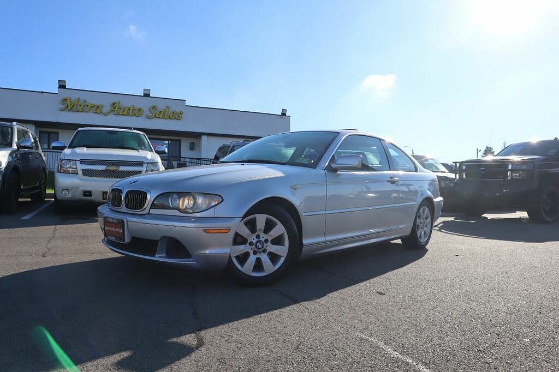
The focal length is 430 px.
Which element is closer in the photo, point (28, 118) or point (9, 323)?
point (9, 323)

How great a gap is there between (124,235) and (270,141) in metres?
2.16

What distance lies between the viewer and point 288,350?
100 inches

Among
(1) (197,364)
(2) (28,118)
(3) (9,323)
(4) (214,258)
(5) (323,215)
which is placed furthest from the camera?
(2) (28,118)

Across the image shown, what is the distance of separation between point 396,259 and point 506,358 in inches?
106

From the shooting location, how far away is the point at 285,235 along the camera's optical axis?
12.6 ft

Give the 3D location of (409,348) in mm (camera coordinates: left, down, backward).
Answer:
(-783, 984, -2619)

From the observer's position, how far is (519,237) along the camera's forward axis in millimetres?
7207

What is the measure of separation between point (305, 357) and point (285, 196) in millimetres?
1665

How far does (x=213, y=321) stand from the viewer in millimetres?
2951

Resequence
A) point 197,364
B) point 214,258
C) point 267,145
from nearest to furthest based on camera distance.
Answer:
point 197,364 → point 214,258 → point 267,145

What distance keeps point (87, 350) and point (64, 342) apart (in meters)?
0.20

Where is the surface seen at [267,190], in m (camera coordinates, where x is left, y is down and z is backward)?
(0.11, 0.04, -3.75)

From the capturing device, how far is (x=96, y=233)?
20.6 ft

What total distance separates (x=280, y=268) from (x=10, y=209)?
6395mm

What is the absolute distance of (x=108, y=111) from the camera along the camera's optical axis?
1009 inches

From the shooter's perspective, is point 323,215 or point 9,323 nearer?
point 9,323

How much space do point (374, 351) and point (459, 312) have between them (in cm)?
109

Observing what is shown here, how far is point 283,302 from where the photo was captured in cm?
341

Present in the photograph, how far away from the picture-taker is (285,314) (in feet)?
10.3

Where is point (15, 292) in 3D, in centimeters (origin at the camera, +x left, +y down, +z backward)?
(210, 84, -344)

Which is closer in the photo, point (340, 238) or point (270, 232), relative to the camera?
point (270, 232)

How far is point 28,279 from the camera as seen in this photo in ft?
12.5
